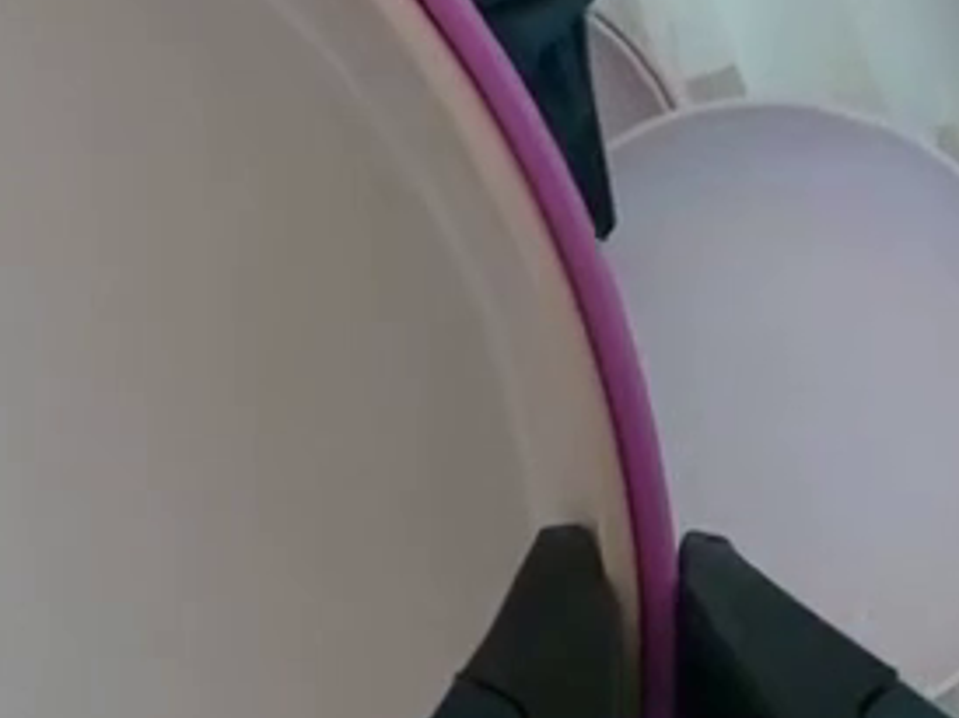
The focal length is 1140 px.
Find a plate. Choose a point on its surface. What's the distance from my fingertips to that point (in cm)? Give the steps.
Where the fingertips would meet: at (667, 594), depth: about 10.9 cm
Plate: at (831, 271), depth: about 39.1 cm
Forward = object depth - fingertip depth = 39.1 - 10.9 = 28.2 cm
Right of the fingertips: about 8.4 cm
Down from the fingertips: about -6.3 cm
Total distance = sqrt(forward^2 + right^2 + down^2) = sqrt(28.2^2 + 8.4^2 + (-6.3)^2) = 30.1 cm
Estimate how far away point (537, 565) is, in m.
0.10
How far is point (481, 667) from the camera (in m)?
0.08
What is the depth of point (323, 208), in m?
0.12
